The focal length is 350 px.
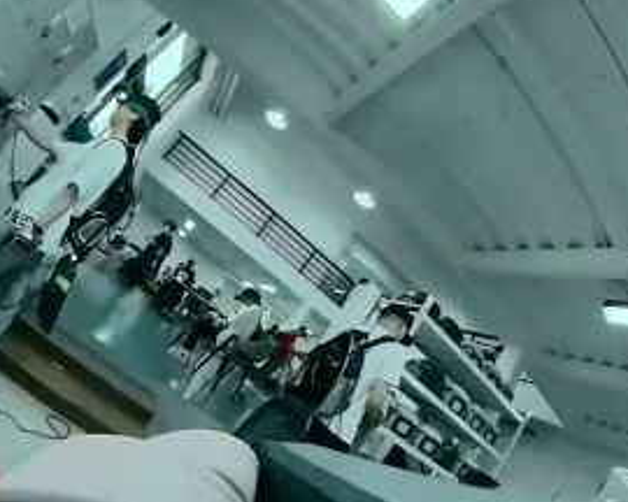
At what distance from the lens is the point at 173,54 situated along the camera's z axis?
4.374 meters

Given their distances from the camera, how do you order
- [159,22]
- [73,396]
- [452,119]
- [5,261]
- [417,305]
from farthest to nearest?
[159,22] > [417,305] > [452,119] > [73,396] > [5,261]

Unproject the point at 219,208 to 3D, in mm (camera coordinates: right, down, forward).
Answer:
(-1179, -557, 4344)

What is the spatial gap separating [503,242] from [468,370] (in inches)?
48.27

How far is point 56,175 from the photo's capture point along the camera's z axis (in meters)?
1.291

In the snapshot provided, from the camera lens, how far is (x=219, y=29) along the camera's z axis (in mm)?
2661

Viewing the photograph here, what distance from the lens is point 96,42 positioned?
73.03 inches

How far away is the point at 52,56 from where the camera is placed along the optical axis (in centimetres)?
154.5

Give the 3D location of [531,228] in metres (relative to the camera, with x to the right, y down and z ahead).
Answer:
(1.854, -0.199, 2.876)

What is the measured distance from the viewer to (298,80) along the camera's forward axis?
2.856 m

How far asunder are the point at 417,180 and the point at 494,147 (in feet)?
2.975

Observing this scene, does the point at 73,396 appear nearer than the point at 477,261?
Yes

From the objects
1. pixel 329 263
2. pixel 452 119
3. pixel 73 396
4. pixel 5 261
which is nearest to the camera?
pixel 5 261

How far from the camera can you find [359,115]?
9.740 feet

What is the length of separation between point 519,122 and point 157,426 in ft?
10.337

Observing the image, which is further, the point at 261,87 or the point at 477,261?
the point at 477,261

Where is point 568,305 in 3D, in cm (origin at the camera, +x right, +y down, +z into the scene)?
(255.2, 50.6, 323.4)

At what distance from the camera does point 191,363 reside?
378.9 centimetres

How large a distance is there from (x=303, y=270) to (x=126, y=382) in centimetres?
275.2

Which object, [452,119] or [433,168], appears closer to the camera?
[452,119]

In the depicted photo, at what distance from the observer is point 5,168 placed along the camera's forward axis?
179.2 centimetres

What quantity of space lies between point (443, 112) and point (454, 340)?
73.81 inches

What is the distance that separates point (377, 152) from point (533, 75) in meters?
1.544
